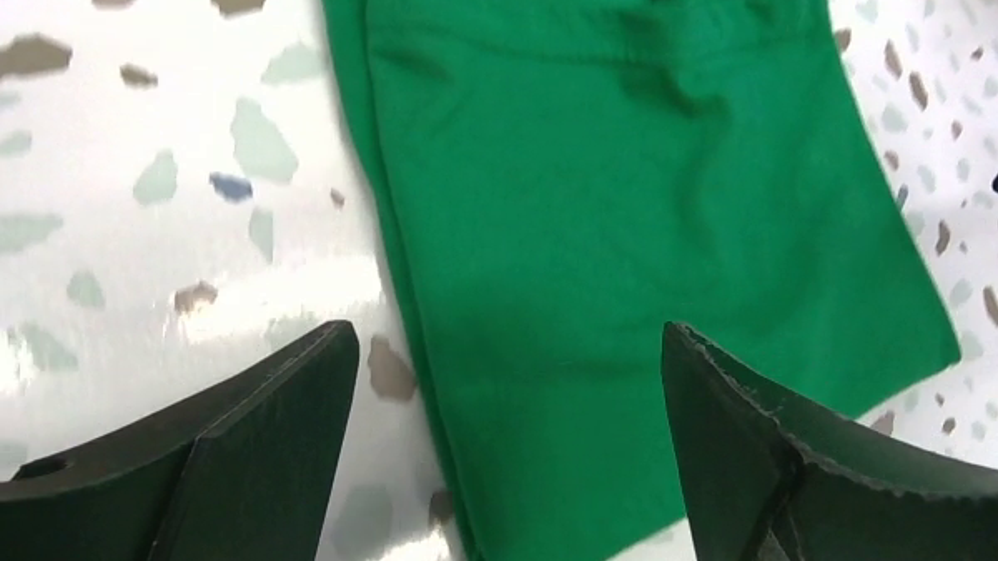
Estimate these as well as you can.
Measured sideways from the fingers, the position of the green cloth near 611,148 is 1.3 inches to the right.
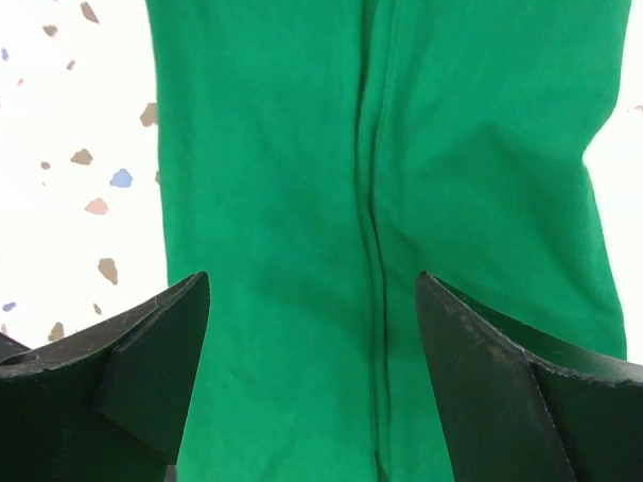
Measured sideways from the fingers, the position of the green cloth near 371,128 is 1.0 inches to the right.
